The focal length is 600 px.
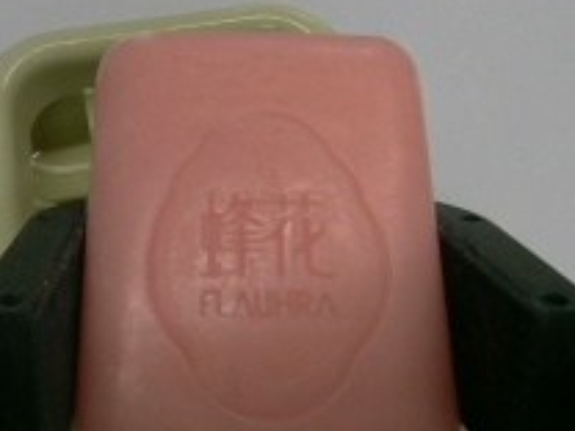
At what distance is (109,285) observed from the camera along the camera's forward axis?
0.074 metres

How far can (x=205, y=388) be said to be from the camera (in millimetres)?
72

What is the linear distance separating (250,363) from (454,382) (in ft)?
0.099

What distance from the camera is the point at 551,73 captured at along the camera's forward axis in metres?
0.189

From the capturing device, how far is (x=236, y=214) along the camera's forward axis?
77mm

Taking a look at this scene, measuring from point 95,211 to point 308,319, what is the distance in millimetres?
31

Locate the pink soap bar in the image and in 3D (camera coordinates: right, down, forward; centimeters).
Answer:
(266, 280), at (-0.3, 0.8, 7.5)

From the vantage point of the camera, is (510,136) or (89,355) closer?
(89,355)

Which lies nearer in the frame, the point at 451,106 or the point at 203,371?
the point at 203,371

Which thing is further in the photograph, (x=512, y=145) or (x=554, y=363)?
(x=512, y=145)

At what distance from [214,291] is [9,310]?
2.4cm

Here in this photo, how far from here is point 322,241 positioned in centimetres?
7.8

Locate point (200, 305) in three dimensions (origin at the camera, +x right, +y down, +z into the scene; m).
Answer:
(-0.011, 0.011, 0.074)

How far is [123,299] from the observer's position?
2.89 inches

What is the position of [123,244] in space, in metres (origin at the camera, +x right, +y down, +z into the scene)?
(-0.021, 0.004, 0.075)

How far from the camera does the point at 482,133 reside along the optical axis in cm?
17.6

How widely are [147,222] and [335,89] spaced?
32 mm

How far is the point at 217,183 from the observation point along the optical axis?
0.255ft
